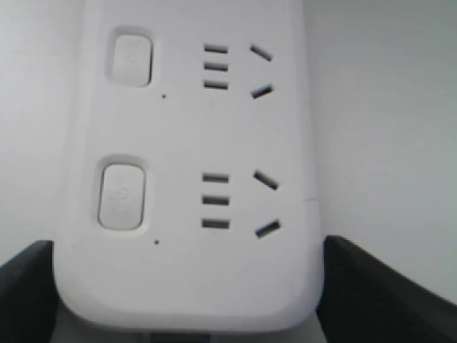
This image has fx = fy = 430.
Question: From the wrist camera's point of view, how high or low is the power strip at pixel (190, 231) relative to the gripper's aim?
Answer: 1.8 cm up.

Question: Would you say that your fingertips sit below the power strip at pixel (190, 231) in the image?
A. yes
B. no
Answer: A. yes

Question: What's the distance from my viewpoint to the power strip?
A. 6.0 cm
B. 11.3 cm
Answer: B. 11.3 cm

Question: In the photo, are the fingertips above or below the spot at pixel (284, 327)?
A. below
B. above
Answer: B. above

